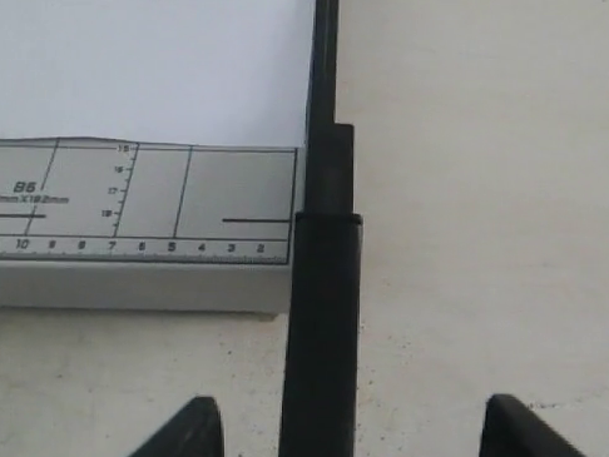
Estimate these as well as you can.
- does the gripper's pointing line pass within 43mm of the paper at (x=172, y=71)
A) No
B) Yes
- A
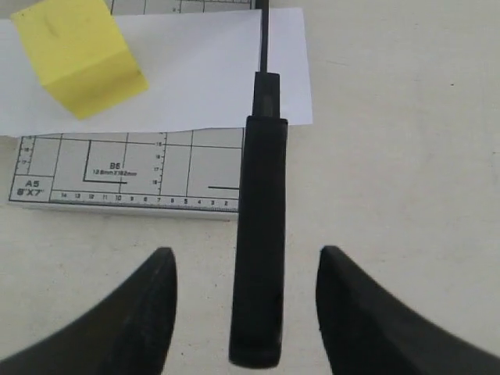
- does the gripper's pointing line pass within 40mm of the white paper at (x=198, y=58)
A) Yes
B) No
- B
